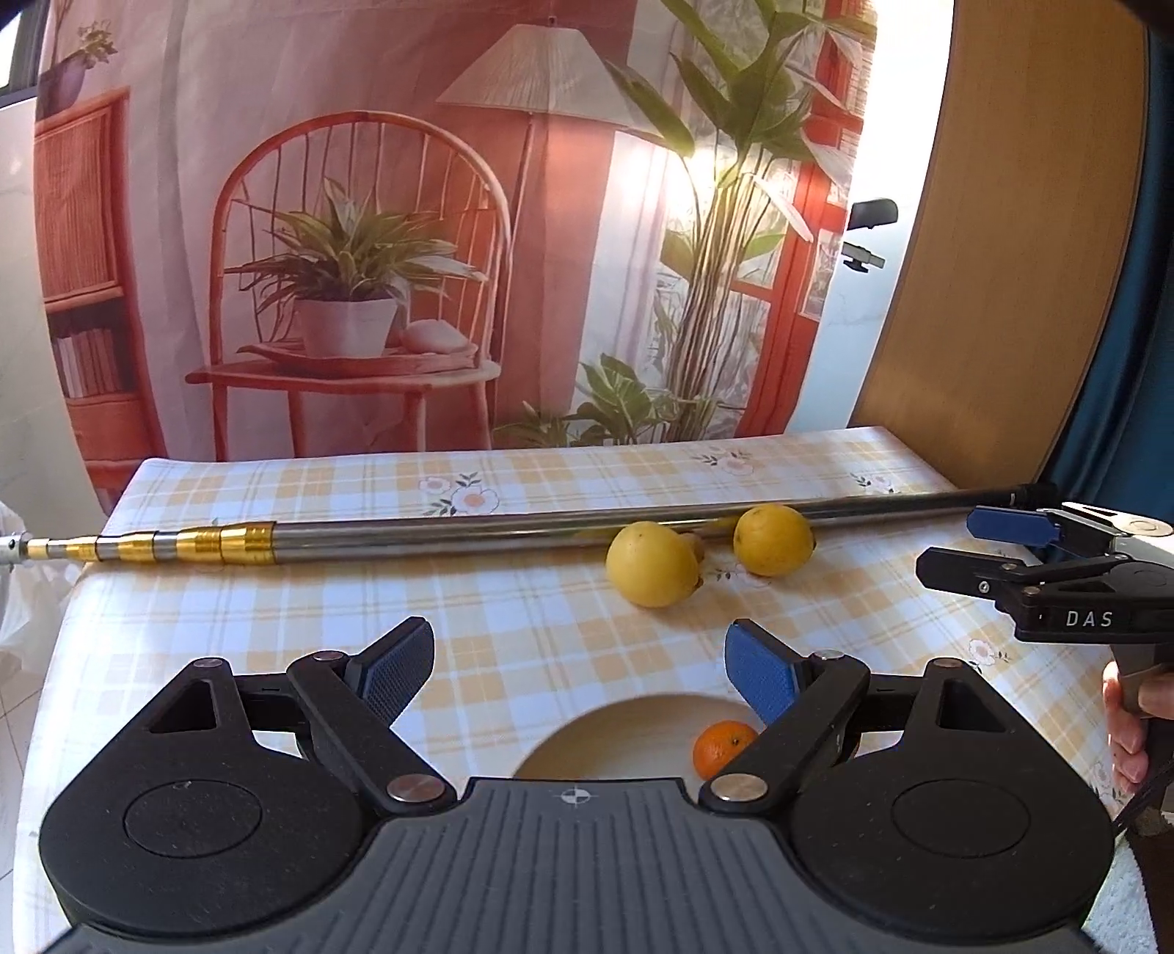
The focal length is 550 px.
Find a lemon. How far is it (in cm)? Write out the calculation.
Location: (654, 571)
Endpoints: (606, 564), (698, 564)
Apparent size = 698 − 606 = 92 px
Actual size ≈ 6.0 cm
Depth = focal length × actual size ÷ apparent size = 550 × 6.0 ÷ 92 = 35.9 cm
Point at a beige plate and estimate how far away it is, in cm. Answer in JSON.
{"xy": [642, 737], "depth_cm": 27.3}
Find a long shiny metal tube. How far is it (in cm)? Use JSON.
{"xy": [263, 541], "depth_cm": 33.3}
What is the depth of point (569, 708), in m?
0.298
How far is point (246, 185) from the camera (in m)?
0.519
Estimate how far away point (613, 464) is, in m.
0.525
